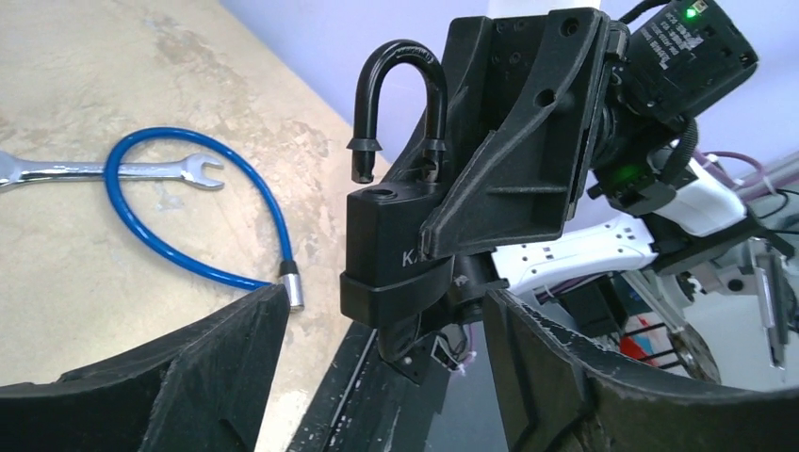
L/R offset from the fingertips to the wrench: Left by 327 mm.
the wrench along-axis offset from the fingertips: 191 mm.
